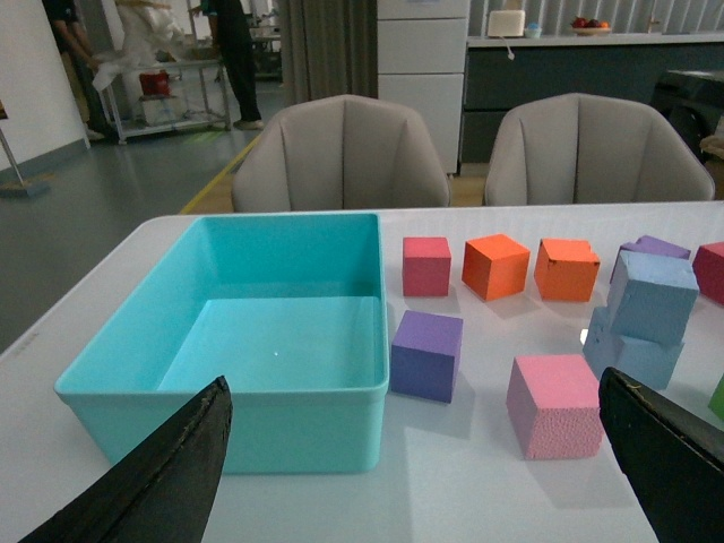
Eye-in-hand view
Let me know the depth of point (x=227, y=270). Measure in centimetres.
62.6 centimetres
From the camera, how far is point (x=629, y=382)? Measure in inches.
3.6 inches
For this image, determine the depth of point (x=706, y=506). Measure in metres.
0.073 metres
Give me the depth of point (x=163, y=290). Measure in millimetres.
486 millimetres
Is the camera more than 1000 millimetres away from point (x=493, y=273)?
No
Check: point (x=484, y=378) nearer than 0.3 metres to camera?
No
